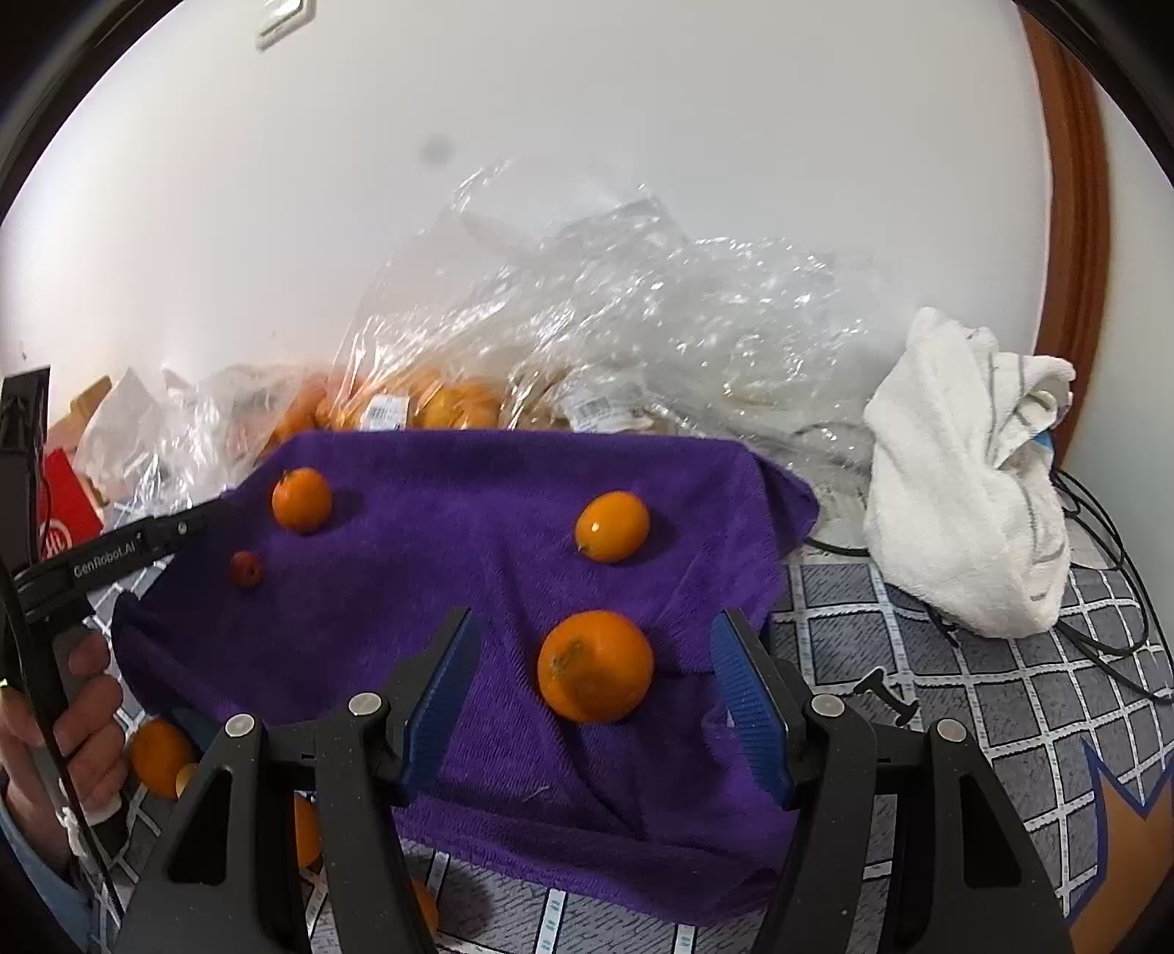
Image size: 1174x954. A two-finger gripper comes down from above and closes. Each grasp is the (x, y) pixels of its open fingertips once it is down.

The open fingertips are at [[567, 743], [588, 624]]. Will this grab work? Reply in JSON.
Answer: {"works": true}

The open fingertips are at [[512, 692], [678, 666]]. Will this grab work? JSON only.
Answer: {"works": true}

